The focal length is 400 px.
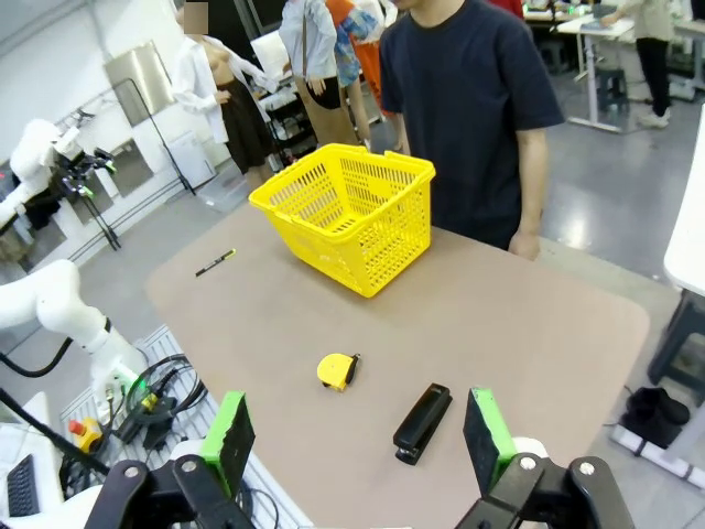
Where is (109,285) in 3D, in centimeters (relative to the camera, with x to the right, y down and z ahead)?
(-225.2, 12.0, 322.5)

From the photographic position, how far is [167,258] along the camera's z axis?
3207mm

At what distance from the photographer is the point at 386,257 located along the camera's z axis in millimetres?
741

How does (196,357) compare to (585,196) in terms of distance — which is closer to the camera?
(196,357)

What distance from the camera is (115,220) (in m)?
4.00

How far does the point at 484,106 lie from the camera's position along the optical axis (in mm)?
782

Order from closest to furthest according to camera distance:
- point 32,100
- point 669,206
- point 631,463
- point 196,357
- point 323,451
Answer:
point 323,451 < point 196,357 < point 631,463 < point 669,206 < point 32,100

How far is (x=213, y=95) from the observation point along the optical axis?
2134 mm

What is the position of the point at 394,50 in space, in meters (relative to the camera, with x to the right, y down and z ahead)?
(0.101, -0.537, 0.857)

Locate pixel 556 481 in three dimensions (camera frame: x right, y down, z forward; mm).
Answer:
(54, 55, 86)

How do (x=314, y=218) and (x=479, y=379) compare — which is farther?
(x=314, y=218)

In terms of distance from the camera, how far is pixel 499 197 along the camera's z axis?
3.112 ft

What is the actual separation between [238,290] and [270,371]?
0.960 feet

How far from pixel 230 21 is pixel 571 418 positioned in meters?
3.84

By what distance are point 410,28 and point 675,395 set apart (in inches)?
63.64

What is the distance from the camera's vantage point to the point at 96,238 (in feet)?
12.89

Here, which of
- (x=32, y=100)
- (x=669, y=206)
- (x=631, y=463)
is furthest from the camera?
(x=32, y=100)

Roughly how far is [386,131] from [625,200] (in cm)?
221.0

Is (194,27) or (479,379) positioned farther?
(194,27)

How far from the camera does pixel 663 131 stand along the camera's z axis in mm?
2511

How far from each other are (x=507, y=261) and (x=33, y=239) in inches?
185.50

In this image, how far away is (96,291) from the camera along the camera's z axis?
10.641 feet

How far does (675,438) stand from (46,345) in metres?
4.40
